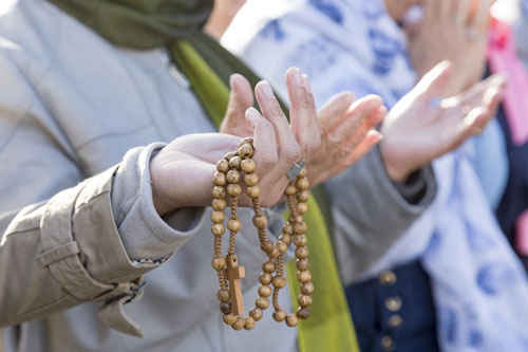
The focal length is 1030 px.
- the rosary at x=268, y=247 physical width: 0.072 m
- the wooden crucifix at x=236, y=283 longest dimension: 0.047 m
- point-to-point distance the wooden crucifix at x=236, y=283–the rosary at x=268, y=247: 0.043 m
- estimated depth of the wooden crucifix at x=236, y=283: 0.822 m
